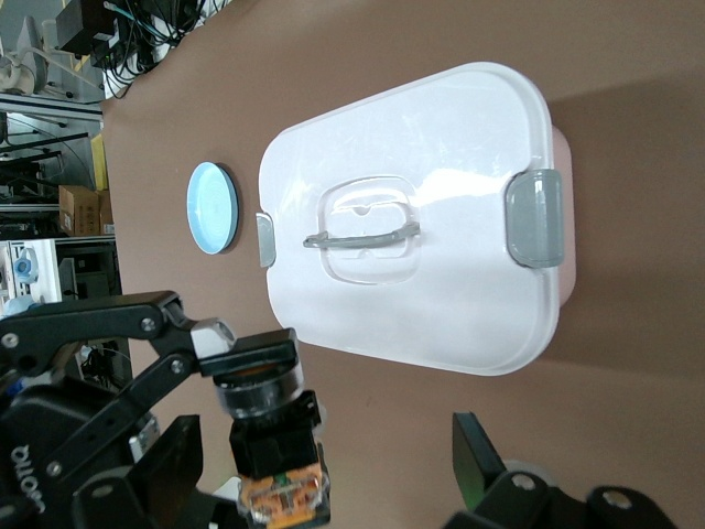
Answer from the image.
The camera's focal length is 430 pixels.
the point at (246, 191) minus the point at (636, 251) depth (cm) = 41.8
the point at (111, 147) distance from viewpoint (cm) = 126.9
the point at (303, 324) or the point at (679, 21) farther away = point at (303, 324)
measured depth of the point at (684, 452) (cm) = 37.0
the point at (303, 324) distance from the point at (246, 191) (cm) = 41.3
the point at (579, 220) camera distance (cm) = 40.8
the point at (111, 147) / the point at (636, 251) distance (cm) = 137.0
